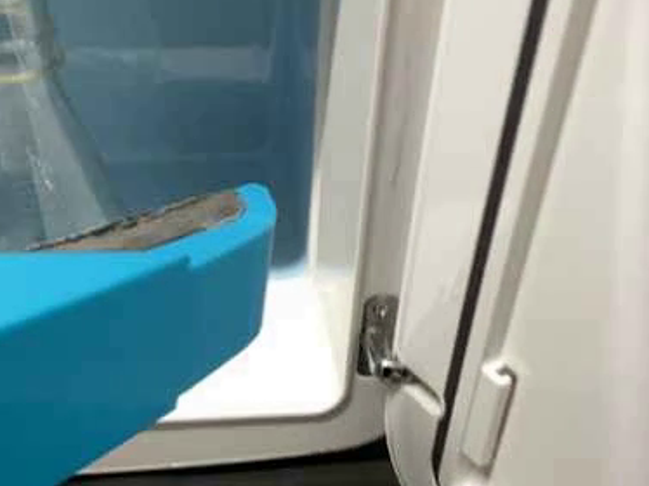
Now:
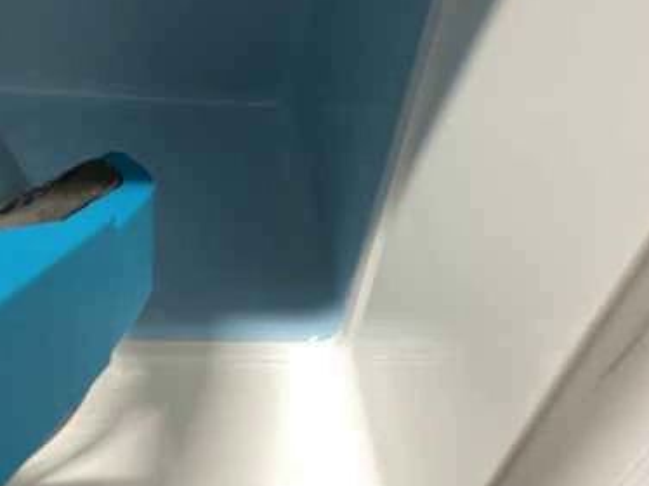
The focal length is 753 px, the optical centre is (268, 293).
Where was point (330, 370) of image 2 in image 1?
[301, 294]
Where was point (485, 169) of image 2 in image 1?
[342, 115]
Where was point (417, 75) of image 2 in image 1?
[318, 87]
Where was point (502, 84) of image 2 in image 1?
[342, 69]
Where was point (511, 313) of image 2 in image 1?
[355, 177]
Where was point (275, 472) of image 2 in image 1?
[264, 347]
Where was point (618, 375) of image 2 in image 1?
[397, 186]
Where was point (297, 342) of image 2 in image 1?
[279, 282]
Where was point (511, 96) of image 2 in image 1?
[344, 73]
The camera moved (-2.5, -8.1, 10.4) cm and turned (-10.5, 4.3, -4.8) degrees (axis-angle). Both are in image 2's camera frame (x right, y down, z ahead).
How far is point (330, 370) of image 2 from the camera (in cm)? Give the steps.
In image 1: (301, 294)
Lens distortion: small
Corrected for the turn = (301, 294) rotated by (10.5, -4.3, 4.8) degrees = (250, 155)
Disparity in y = 155 - 370 = -215 px
Pixels from centre = 155 - 293 = -138 px
Depth = (focal length * move down - pixels from centre * move ahead) / disparity = (753 * (-8.1) - (-138) * 10.4) / (-215) = (-6099.3 - (-1435.2)) / (-215) = -4664.1 / (-215) = 21.7 cm
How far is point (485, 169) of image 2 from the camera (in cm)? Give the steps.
In image 1: (342, 115)
Lens distortion: small
Corrected for the turn = (342, 115) rotated by (10.5, -4.3, 4.8) degrees = (309, -33)
Disparity in y = -33 - 169 = -202 px
Pixels from centre = -33 - 293 = -326 px
Depth = (focal length * move down - pixels from centre * move ahead) / disparity = (753 * (-8.1) - (-326) * 10.4) / (-202) = (-6099.3 - (-3390.4)) / (-202) = -2708.9 / (-202) = 13.4 cm
